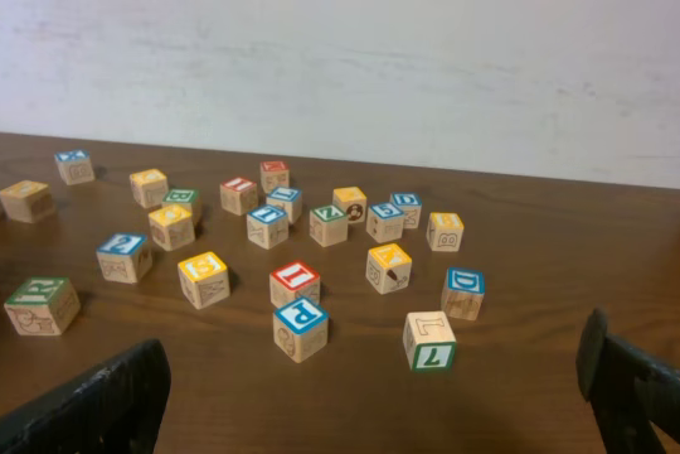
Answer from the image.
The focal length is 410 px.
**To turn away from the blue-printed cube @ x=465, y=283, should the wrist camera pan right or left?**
left

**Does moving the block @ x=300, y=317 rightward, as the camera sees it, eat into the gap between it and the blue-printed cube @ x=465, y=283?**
yes

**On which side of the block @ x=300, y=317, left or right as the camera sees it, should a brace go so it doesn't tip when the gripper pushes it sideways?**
left

